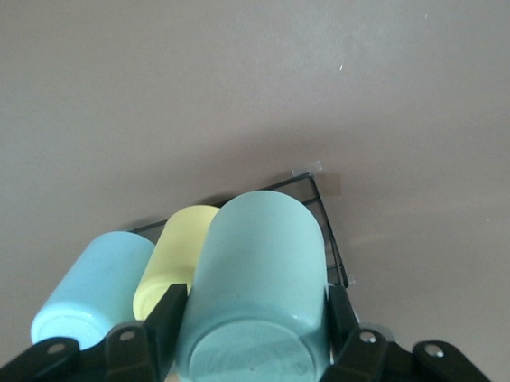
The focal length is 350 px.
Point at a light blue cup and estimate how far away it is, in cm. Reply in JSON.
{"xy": [254, 331], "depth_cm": 11.9}
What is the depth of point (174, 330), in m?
0.13
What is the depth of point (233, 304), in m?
0.12
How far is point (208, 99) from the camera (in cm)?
33.9
